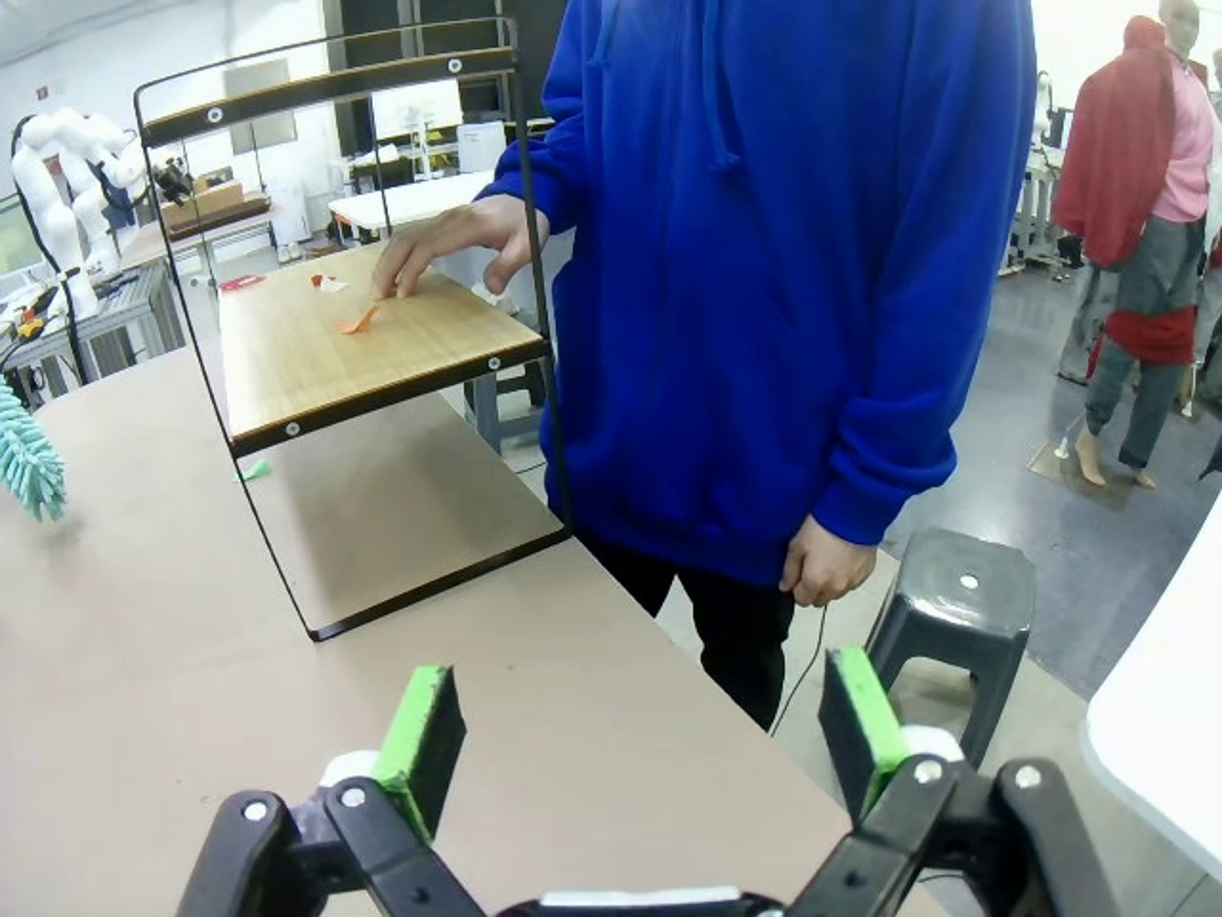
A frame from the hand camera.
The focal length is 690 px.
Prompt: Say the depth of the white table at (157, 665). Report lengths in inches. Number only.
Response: 16.3

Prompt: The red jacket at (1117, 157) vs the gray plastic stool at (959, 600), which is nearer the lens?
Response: gray plastic stool

